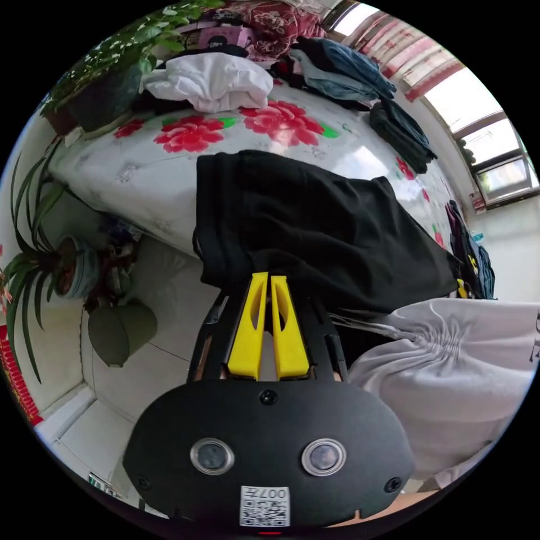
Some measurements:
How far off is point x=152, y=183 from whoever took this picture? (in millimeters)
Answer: 229 mm
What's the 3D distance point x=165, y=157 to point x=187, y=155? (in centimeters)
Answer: 5.0 cm
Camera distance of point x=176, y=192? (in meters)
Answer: 0.247 m
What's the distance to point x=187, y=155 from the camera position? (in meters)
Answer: 0.250 m
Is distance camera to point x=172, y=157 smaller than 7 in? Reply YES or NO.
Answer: NO
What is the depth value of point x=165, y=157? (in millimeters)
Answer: 234 mm
